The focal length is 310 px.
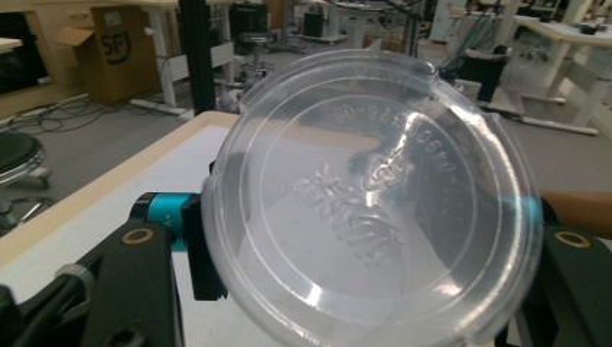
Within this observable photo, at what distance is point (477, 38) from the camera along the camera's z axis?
268.3 centimetres

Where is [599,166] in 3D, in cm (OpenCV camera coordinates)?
(184.4, -3.2, 193.9)

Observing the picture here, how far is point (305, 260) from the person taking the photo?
0.068 m

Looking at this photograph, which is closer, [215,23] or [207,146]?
[207,146]

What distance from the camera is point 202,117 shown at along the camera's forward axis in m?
0.752

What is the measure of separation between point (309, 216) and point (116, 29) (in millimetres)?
2529

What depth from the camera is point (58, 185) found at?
1.432 m

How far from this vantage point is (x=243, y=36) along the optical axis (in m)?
2.814

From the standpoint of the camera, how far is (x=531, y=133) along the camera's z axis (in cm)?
234.2

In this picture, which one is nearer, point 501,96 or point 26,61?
point 26,61

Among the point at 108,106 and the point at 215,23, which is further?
the point at 215,23

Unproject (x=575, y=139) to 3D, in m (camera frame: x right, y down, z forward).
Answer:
(1.998, -0.240, 2.289)

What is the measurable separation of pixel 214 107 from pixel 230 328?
130.1cm

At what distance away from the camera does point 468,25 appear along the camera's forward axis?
2.666 meters

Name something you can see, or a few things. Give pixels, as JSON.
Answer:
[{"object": "round clear plastic lid", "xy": [371, 194]}]

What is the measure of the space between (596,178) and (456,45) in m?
1.510

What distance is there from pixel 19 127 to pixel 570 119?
391.7 centimetres

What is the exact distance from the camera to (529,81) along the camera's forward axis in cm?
327.1
